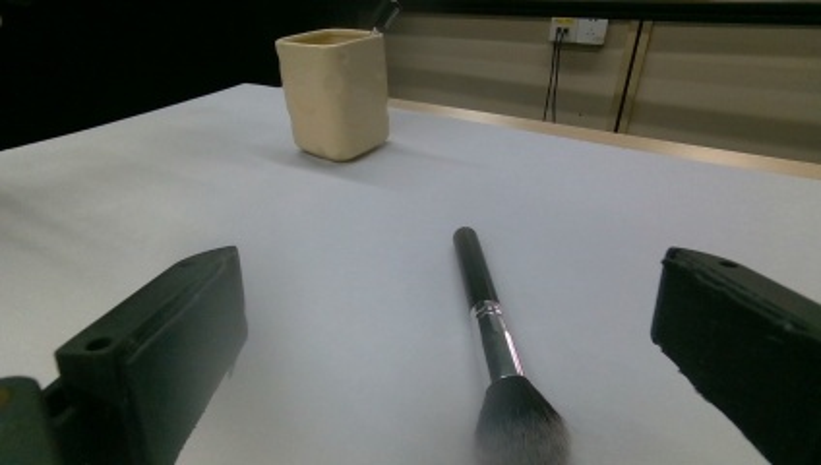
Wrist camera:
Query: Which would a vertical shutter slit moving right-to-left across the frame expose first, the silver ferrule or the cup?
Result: the silver ferrule
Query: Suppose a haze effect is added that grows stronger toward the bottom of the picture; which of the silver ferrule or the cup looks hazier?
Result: the silver ferrule
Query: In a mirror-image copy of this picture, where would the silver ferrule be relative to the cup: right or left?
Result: left
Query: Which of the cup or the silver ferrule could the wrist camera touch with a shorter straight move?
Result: the silver ferrule
